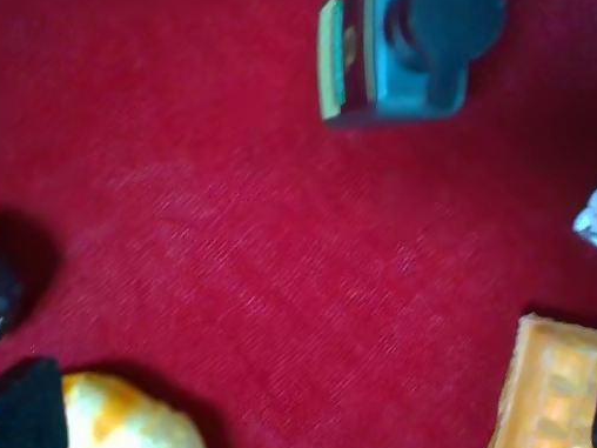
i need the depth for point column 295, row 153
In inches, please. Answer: roughly 14.4 inches
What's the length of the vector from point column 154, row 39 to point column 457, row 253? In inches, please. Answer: roughly 7.5 inches
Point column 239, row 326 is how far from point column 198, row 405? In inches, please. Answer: roughly 1.8 inches
